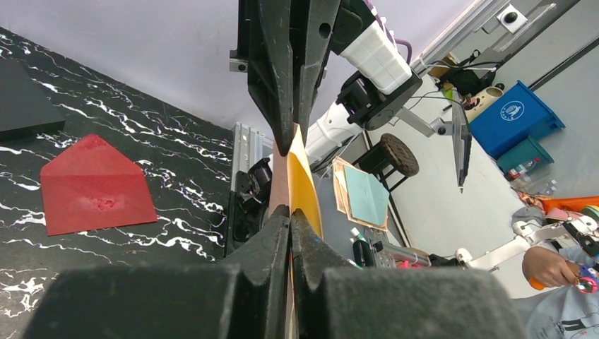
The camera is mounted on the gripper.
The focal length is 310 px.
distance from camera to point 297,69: 19.8 centimetres
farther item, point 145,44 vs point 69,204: point 145,44
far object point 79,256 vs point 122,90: point 122,90
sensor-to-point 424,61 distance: 77.2 centimetres
